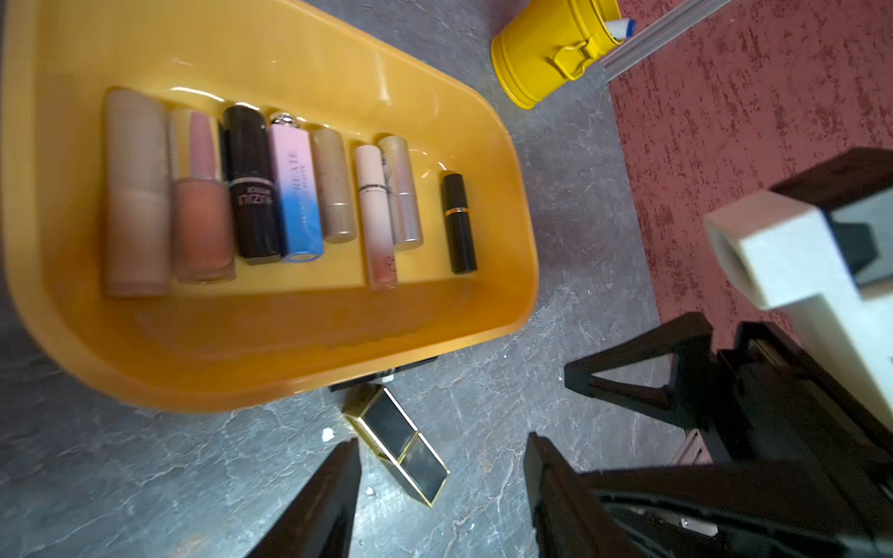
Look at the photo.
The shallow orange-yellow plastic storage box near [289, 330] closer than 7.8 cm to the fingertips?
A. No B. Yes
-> A.
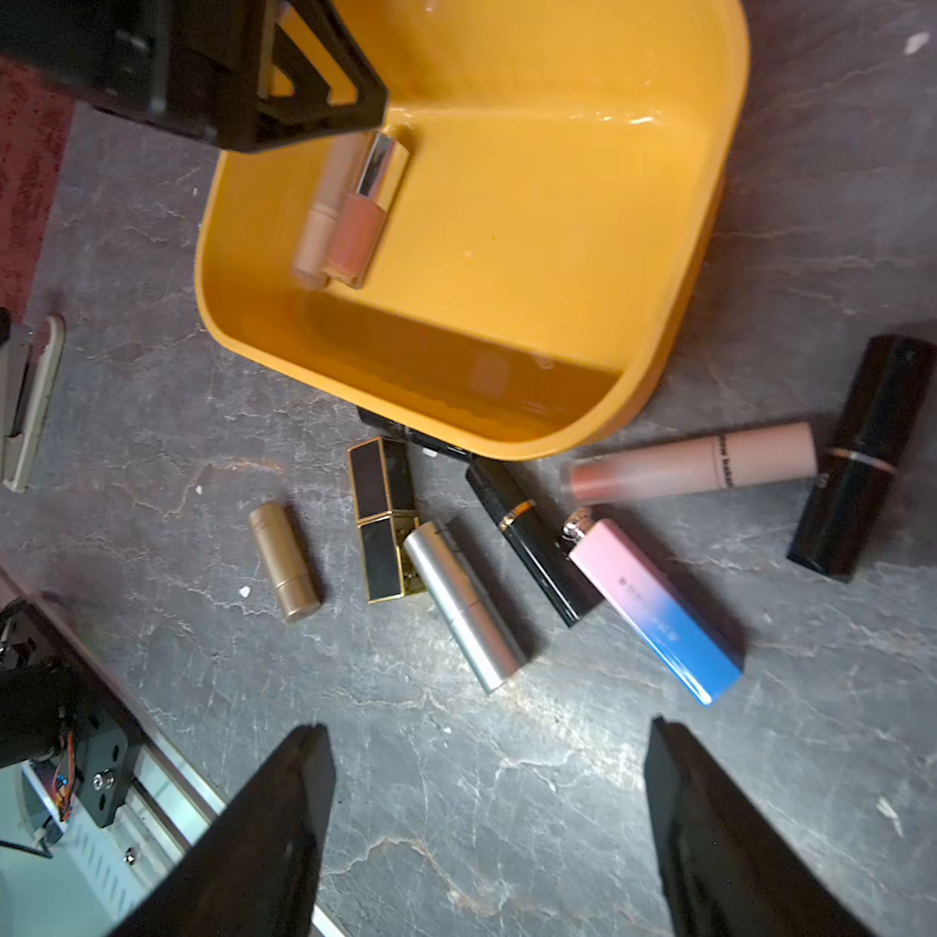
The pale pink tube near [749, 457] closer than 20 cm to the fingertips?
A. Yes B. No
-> A.
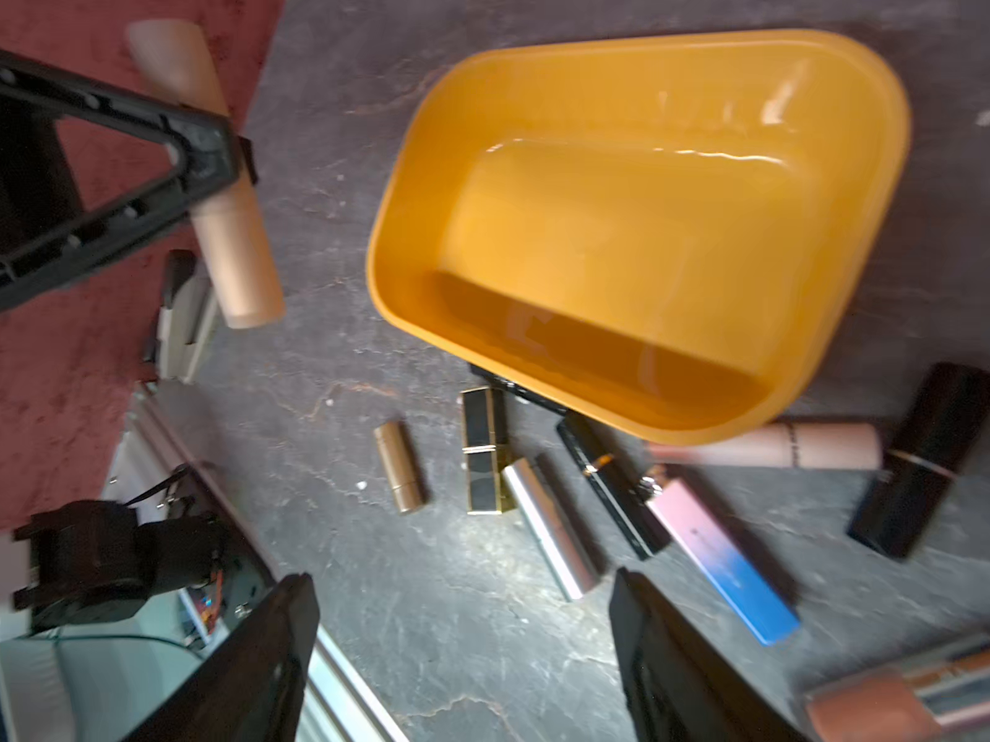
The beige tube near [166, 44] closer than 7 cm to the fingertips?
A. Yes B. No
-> B.
